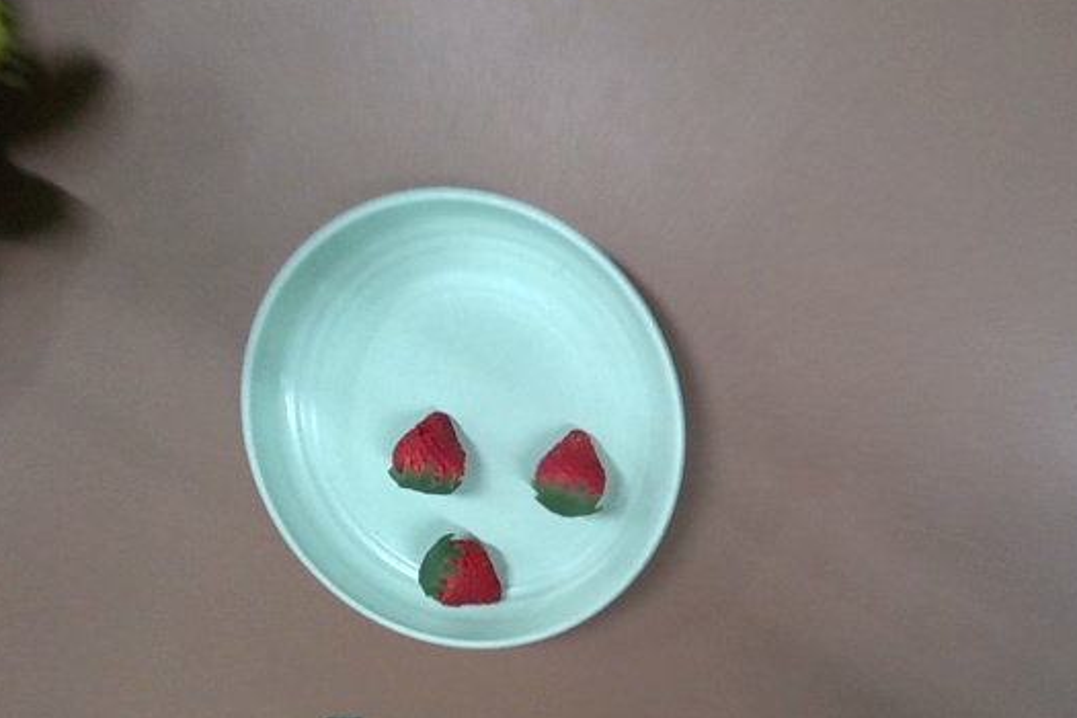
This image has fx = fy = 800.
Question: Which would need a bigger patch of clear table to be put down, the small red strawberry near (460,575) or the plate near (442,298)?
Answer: the plate

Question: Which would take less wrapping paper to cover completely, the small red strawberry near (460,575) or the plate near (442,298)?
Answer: the small red strawberry

